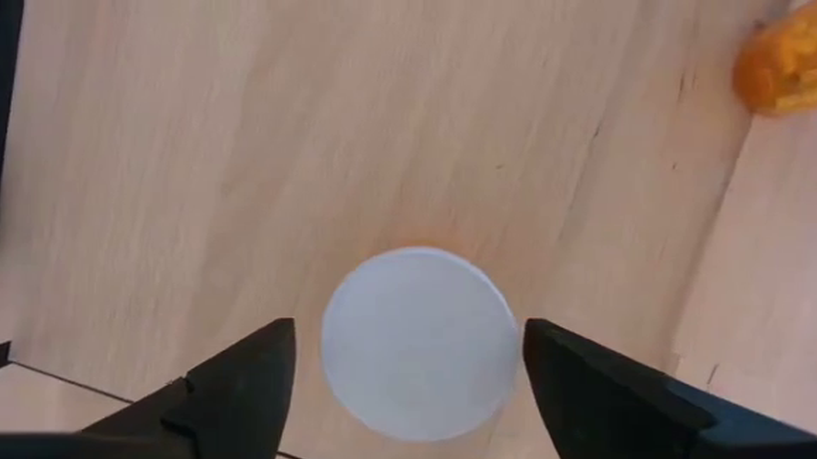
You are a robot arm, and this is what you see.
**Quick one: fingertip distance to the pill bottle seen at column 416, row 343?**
~0.8 cm.

